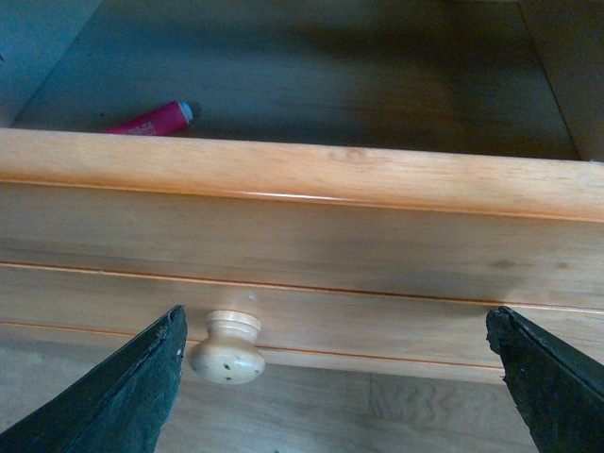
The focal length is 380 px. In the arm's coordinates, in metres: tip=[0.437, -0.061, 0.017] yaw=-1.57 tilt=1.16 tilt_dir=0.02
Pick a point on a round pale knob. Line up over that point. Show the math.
Round pale knob: pixel (227, 346)
Going straight down, the gripper lands at: (331, 315)
Offset right in the picture ≈ -0.028 m
Offset up in the picture ≈ -0.007 m
Picture right, in the arm's axes = (cos(yaw), sin(yaw)) = (cos(-1.57), sin(-1.57)) = (0.001, -1.000)
Picture up, in the arm's axes = (-sin(yaw), cos(yaw)) = (1.000, 0.001)
Move = offset right * picture right + offset up * picture up = -0.028 * (0.001, -1.000) + (-0.007) * (1.000, 0.001) = (-0.007, 0.028) m
New position = tip + move = (0.437, -0.061) + (-0.007, 0.028) = (0.430, -0.033) m
Length of the move = sqrt((-0.007)^2 + 0.028^2) = 0.029 m
Lined up already (within 0.02 m)? 0.029 >= 0.02, so no
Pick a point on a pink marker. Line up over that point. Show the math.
Pink marker: pixel (149, 119)
Going straight down, the gripper lands at: (331, 315)
Offset right in the picture ≈ -0.102 m
Offset up in the picture ≈ 0.144 m
Picture right, in the arm's axes = (cos(yaw), sin(yaw)) = (cos(-1.57), sin(-1.57)) = (0.001, -1.000)
Picture up, in the arm's axes = (-sin(yaw), cos(yaw)) = (1.000, 0.001)
Move = offset right * picture right + offset up * picture up = -0.102 * (0.001, -1.000) + 0.144 * (1.000, 0.001) = (0.144, 0.102) m
New position = tip + move = (0.437, -0.061) + (0.144, 0.102) = (0.581, 0.041) m
Length of the move = sqrt(0.144^2 + 0.102^2) = 0.176 m
Lined up already (within 0.02 m)? 0.176 >= 0.02, so no
